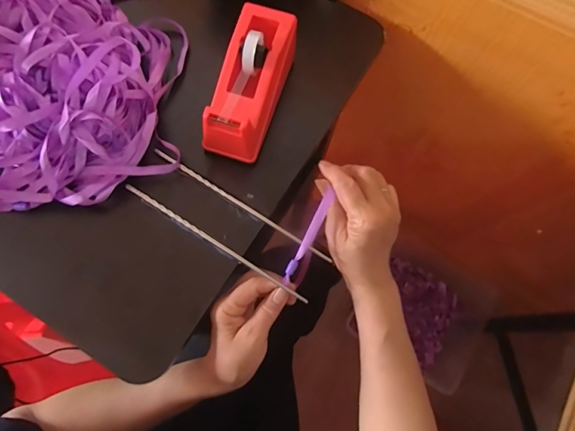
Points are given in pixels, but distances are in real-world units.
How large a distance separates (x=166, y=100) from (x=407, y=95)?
0.371 metres

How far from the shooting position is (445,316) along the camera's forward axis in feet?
3.672

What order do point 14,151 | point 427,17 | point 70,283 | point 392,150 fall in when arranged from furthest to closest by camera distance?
point 392,150
point 427,17
point 70,283
point 14,151

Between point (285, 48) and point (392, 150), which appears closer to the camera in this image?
point (285, 48)

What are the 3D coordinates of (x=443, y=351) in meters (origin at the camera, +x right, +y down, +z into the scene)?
(0.445, 0.392, 1.121)

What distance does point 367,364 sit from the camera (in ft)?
1.284

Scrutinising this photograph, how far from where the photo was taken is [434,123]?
63.1 cm

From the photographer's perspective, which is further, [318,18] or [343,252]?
[318,18]

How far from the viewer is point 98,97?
37.2cm

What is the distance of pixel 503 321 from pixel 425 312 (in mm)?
191

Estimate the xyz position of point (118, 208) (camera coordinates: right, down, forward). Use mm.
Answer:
(-189, -8, 422)

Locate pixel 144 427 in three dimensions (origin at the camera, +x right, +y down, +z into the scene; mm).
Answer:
(-150, 222, 397)

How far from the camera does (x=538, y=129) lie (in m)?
0.539

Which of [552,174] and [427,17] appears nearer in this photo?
[427,17]

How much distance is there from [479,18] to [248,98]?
294 millimetres

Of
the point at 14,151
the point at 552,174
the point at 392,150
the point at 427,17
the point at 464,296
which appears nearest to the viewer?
the point at 14,151

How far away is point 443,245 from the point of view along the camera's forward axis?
1051 mm

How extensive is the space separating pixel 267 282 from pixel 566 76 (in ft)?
1.360

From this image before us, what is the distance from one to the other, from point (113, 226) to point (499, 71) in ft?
1.656

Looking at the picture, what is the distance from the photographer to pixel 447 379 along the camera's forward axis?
0.990 m

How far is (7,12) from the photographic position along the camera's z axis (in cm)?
38.8

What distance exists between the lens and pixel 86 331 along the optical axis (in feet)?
1.302

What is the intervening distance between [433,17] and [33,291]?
0.561 meters
